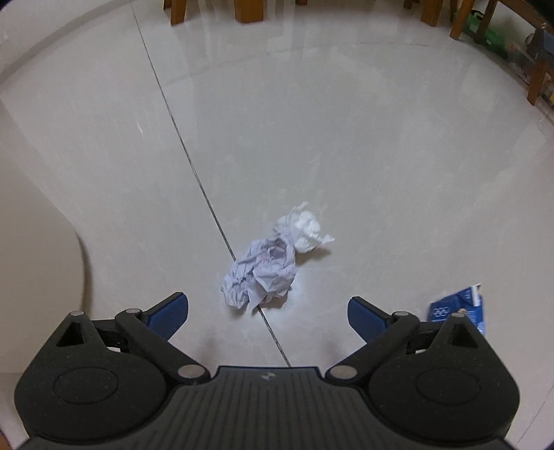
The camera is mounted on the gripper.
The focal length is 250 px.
Figure out whether point (307, 312) or point (337, 107) is nearer the camera.
Answer: Point (307, 312) is closer to the camera.
By how much does the camera's distance to point (393, 90) exceed its distance to point (282, 173)?
Answer: Approximately 8.1 cm.
delta depth point (72, 92) vs point (54, 177)?
Answer: That's about 10.4 cm.
distance camera point (367, 230)
Answer: 25.1 cm.
